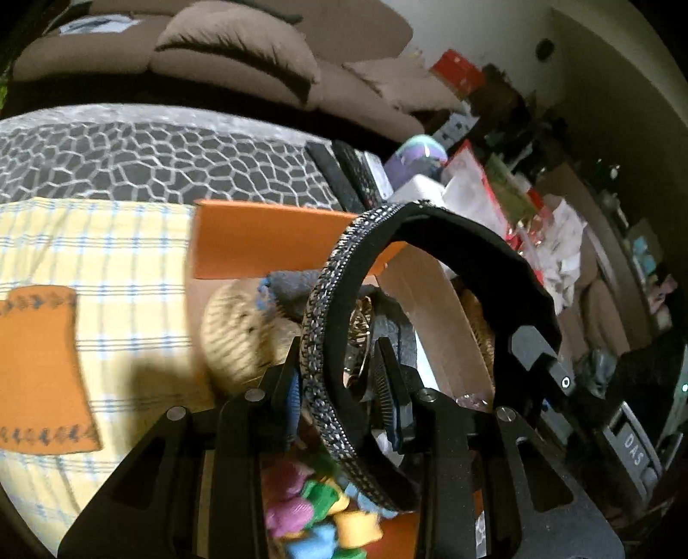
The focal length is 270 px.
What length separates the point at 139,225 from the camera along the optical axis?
0.650 ft

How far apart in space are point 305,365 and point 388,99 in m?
1.272

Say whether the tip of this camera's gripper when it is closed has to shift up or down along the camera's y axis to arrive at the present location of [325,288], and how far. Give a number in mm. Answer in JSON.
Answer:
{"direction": "up", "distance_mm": 31}

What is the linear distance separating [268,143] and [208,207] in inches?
11.19

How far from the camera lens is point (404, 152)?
51.2 cm

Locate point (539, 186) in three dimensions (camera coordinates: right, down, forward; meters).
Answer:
(1.427, -0.662, 1.446)

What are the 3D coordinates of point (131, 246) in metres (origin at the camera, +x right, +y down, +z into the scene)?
(-0.191, -0.029, 0.186)

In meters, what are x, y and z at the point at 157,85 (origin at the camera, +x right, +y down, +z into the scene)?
(-0.545, -0.570, 0.484)

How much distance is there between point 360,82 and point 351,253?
1.296 meters

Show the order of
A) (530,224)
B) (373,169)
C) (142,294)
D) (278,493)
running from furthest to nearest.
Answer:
(373,169) → (530,224) → (142,294) → (278,493)

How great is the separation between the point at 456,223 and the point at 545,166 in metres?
3.104

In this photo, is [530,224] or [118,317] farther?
[530,224]

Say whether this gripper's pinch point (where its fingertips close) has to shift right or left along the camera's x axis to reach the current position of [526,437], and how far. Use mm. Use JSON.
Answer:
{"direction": "right", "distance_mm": 53}

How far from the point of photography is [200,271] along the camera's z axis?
0.203 metres

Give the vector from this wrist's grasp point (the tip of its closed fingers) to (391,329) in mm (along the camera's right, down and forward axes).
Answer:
(51, 17, 137)

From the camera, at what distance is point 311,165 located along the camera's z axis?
0.411 meters

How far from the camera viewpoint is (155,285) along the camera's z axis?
18.8cm

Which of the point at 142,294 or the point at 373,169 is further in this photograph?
the point at 373,169

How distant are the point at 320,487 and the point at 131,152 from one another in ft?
1.292

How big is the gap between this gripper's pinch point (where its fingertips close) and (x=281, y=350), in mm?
90

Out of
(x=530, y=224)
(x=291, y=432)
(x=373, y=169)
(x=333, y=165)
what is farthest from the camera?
(x=373, y=169)

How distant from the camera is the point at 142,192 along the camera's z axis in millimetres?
214

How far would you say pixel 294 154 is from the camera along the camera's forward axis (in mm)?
401

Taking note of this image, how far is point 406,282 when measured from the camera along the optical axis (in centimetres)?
31.5

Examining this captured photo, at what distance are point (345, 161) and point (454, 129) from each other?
5.379 ft

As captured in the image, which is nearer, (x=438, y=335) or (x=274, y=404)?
(x=274, y=404)

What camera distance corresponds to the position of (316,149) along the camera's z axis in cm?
42.7
